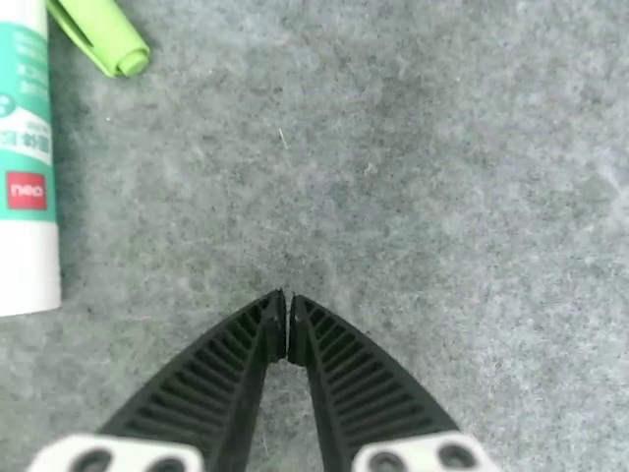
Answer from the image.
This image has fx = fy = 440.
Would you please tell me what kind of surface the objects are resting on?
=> A mottled grey surface
Okay, the surface at <165, 178> versus the surface at <535, 287>: which one's closer to the camera?
=> The surface at <165, 178>
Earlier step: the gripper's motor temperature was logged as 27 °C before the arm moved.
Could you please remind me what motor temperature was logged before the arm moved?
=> 27 °C
The surface at <69, 334> is how far from the camera (inches)?
=> 4.6 inches
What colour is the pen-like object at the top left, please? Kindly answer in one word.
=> Green
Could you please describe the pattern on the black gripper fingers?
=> Parallel ridges or grooves
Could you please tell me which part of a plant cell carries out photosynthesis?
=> The chloroplast
